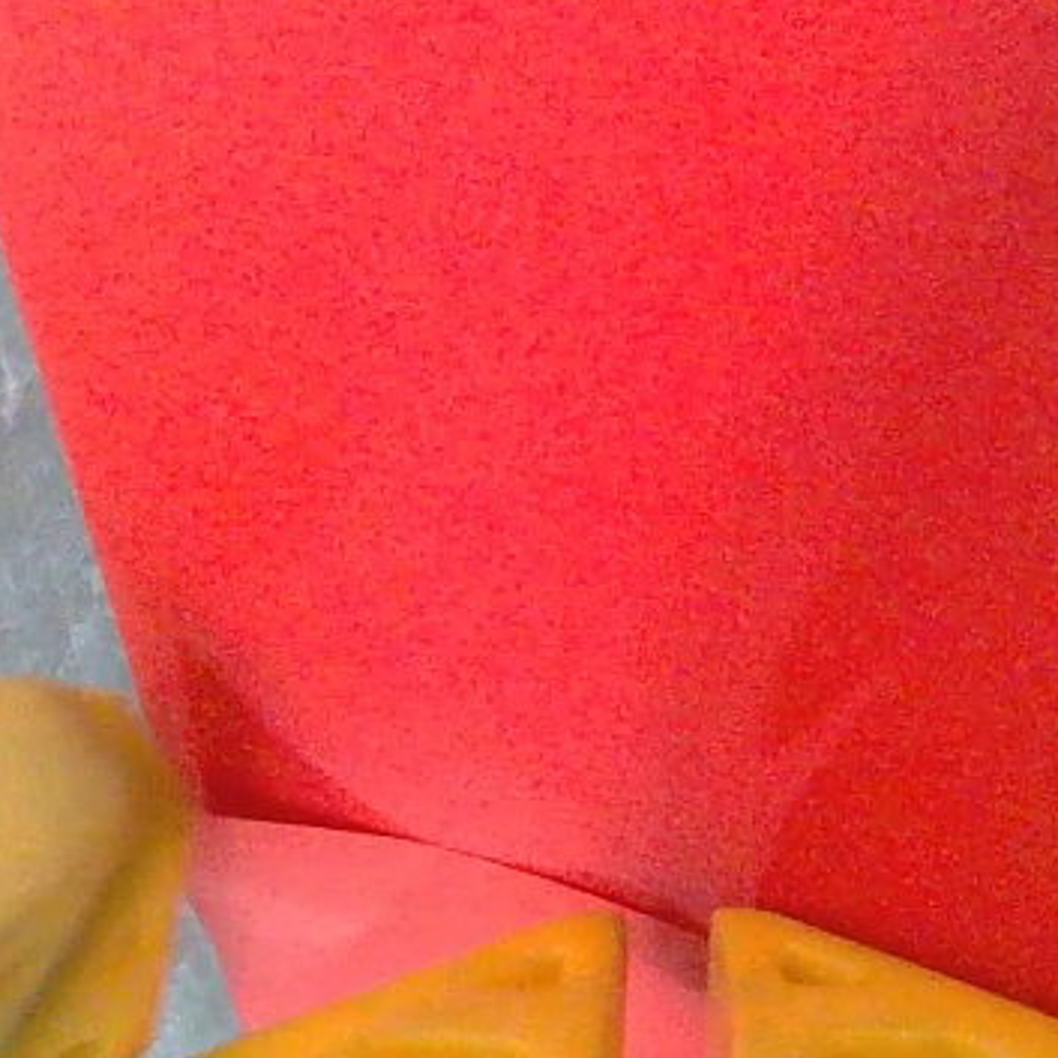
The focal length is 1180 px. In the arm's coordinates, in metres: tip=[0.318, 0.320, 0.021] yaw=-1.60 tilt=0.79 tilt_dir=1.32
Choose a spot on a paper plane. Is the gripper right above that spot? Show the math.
Paper plane: pixel (720, 328)
Spot straight below the gripper: (676, 967)
Error right in the image: about 0.007 m
Error up in the image: about 0.052 m
Image right, in the arm's axes = (cos(yaw), sin(yaw)) = (cos(-1.60), sin(-1.60)) = (-0.029, -1.000)
Image up, in the arm's axes = (-sin(yaw), cos(yaw)) = (1.000, -0.029)
Move = error right * image right + error up * image up = 0.007 * (-0.029, -1.000) + 0.052 * (1.000, -0.029) = (0.052, -0.009) m
Target = tip + move = (0.318, 0.320) + (0.052, -0.009) = (0.370, 0.311) m
Length of the move = sqrt(0.052^2 + (-0.009)^2) = 0.053 m
Lined up (within 0.02 m)? 0.053 >= 0.02, so no
